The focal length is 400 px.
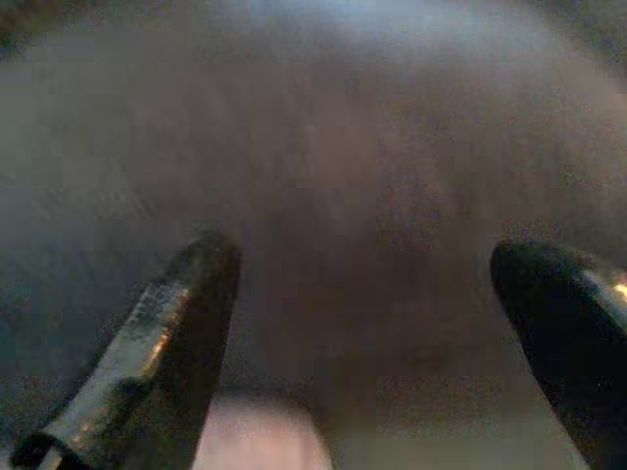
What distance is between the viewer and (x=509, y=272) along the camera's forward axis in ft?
0.300

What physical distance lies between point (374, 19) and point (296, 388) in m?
0.244

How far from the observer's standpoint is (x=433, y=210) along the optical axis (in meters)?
0.198

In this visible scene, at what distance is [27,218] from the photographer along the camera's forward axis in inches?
7.05

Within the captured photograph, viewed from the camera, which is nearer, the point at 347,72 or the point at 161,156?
the point at 161,156

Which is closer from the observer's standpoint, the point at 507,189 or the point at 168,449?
the point at 168,449

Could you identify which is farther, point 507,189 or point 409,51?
point 409,51

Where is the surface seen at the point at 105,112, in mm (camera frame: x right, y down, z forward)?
(-108, -62, 207)

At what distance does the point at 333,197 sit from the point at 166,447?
0.477 ft

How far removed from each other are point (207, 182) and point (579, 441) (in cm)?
16.6

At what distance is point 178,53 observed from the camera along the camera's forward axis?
0.778 feet

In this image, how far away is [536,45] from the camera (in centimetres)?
26.6

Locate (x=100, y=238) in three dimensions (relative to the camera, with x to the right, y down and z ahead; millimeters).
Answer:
(-97, 4, 181)

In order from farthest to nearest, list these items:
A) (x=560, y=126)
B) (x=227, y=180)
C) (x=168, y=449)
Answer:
1. (x=560, y=126)
2. (x=227, y=180)
3. (x=168, y=449)

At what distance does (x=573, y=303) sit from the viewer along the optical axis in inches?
2.71

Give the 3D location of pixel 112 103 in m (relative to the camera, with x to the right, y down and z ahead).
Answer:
(-0.106, -0.068, 0.211)

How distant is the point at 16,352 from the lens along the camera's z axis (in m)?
0.189

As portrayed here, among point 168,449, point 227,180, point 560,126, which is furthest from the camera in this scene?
point 560,126

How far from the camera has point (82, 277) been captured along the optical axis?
180 millimetres

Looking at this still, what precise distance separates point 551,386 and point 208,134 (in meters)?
0.177

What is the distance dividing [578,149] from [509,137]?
41mm

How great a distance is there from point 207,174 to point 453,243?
127 millimetres

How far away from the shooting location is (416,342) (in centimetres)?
22.2
